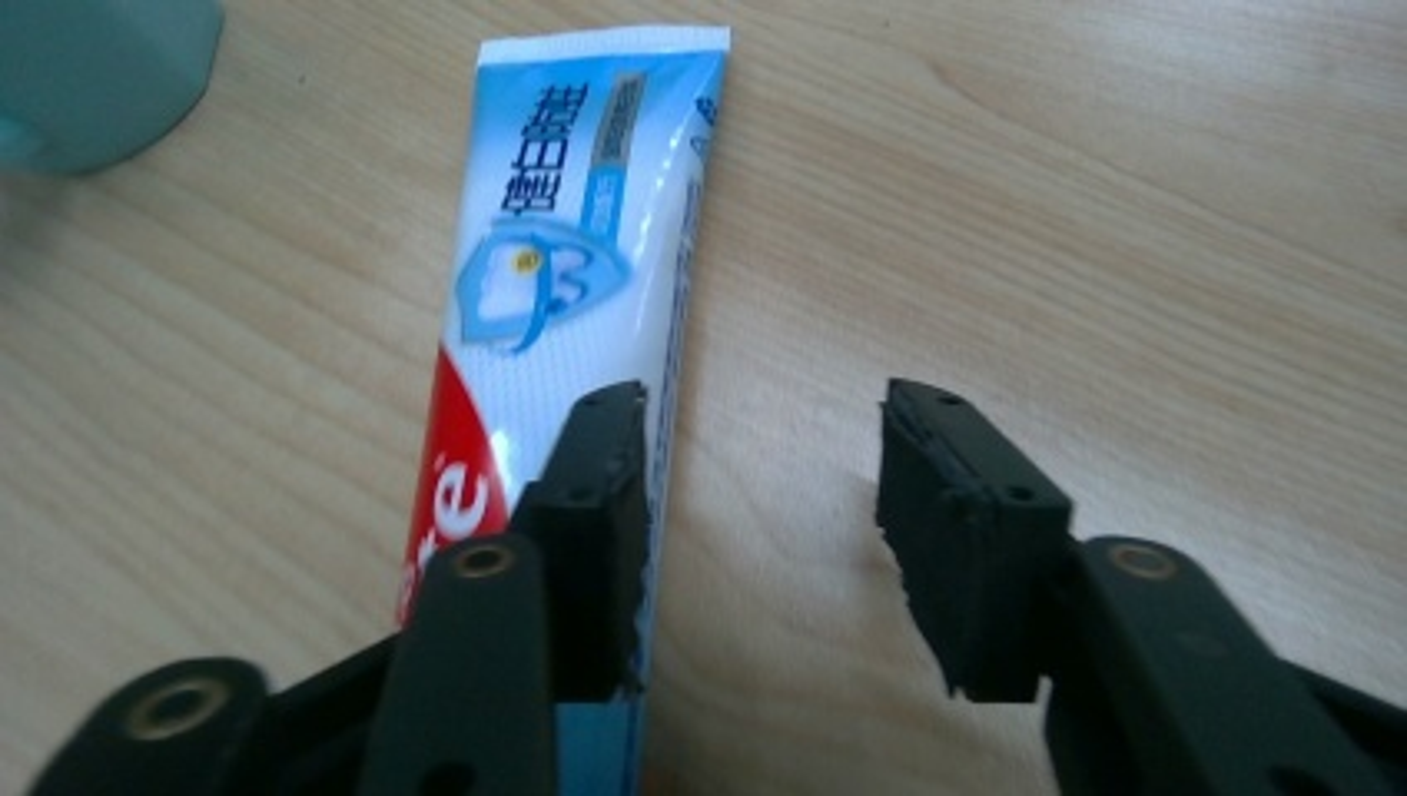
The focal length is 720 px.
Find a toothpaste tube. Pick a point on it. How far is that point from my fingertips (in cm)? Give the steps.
Where the fingertips would meet: at (759, 439), depth ≈ 11.2 cm
Toothpaste tube: at (598, 101), depth ≈ 14.6 cm
Ahead = object depth - fingertip depth = 14.6 - 11.2 = 3.4 cm
Right of the fingertips ≈ -3.0 cm
Down from the fingertips ≈ -6.7 cm
Distance = √(ahead² + right² + down²) = √(3.4² + (-3.0)² + (-6.7)²) = 8.1 cm
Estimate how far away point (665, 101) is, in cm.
14.5
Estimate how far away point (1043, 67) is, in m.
0.16
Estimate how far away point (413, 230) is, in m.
0.17
